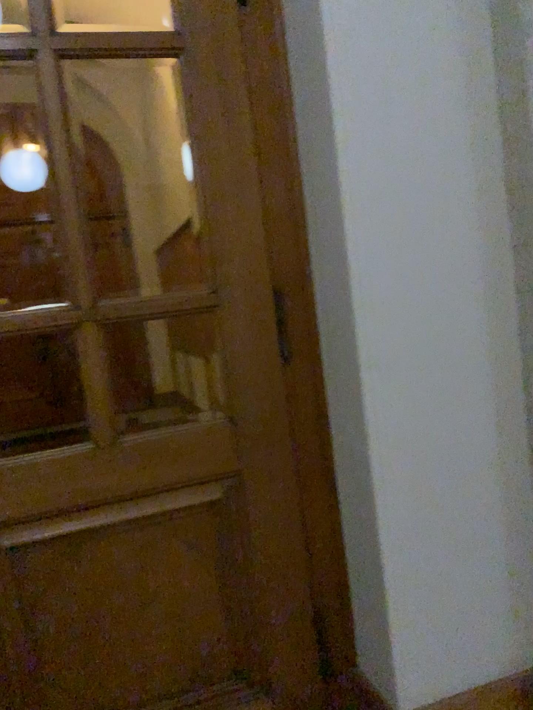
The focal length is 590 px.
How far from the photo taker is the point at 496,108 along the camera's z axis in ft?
5.29

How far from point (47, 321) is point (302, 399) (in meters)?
0.75

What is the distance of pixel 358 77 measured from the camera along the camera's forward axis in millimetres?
1521

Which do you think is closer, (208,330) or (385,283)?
(385,283)

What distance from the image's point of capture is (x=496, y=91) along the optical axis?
160 centimetres

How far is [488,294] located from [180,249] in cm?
88

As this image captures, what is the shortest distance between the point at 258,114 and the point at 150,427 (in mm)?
945

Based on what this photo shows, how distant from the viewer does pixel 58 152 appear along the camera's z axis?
1.54 m

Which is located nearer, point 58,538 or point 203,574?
point 58,538

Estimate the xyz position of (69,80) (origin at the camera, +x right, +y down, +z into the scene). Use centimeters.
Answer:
(-51, -70, 156)

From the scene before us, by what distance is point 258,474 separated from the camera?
5.74 feet

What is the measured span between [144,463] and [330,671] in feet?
2.93

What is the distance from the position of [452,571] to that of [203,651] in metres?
0.75

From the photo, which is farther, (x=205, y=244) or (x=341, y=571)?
(x=341, y=571)

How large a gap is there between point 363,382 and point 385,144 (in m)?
0.63

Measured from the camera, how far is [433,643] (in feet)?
5.47

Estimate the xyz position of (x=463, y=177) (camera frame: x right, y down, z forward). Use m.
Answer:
(0.54, -0.47, 1.63)

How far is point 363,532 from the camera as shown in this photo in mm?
1648

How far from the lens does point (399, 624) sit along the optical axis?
1623 mm

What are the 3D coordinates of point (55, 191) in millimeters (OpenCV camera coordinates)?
(-544, -405, 1543)

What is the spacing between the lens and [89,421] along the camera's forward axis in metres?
1.59
